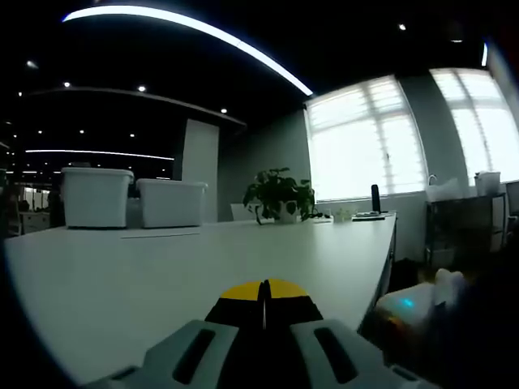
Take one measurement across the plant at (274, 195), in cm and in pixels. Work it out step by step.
Real size: about 40.4 cm
Opposite edges: (243, 198), (314, 192)
Size in the image = sqrt((314 - 243)^2 + (198 - 192)^2) = 71 px
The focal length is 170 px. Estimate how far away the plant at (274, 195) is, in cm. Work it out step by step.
Depth = focal length * real size / size in the image = 170 * 40.4 / 71 = 96.7 cm
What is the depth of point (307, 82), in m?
2.443
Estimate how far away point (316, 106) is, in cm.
252.7
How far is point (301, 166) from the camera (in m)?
2.739
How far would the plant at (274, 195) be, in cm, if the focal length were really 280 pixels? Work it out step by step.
Depth = focal length * real size / size in the image = 280 * 40.4 / 71 = 159.3 cm
